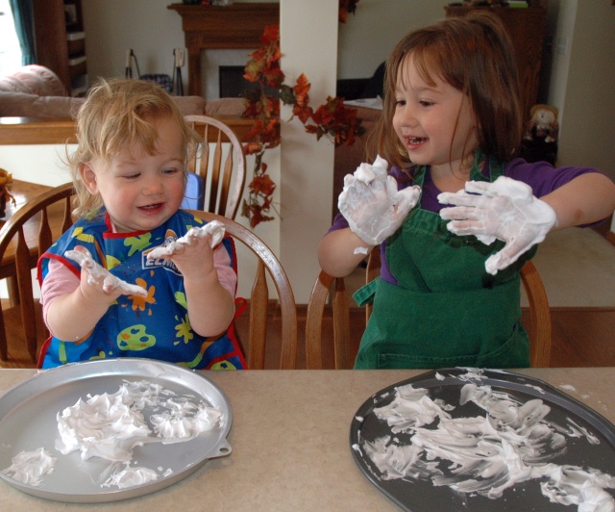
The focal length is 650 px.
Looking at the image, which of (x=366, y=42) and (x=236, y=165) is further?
(x=366, y=42)

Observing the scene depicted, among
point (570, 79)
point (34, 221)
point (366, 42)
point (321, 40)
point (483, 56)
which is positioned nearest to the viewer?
point (483, 56)

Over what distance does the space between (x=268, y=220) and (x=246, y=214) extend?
0.11 meters

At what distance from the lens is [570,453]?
0.82m

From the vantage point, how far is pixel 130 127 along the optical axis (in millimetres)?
1083

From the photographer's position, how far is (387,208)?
39.1 inches

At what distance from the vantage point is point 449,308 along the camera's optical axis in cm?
120

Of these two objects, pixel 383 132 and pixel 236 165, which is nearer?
pixel 383 132

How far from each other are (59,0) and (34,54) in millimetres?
636

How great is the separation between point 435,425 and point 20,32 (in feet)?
19.6

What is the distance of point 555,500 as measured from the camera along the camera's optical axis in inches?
29.1

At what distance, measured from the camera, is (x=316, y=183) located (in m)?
2.84

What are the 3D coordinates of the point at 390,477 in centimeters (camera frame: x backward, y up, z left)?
(-77, -26, -10)

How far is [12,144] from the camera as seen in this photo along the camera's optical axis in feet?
8.93

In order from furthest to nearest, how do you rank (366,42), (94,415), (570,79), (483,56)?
(366,42), (570,79), (483,56), (94,415)

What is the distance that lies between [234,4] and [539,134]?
3.34 meters

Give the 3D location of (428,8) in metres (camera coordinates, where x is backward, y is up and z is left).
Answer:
(-6.66, 2.53, -1.23)

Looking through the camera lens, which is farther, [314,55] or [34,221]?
[314,55]

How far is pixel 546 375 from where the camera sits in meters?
1.03

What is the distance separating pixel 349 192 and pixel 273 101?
181cm

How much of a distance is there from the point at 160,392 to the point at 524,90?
5.24m

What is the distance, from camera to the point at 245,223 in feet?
9.98

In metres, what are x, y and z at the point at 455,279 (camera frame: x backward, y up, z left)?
(-1.22, -0.04, -0.28)
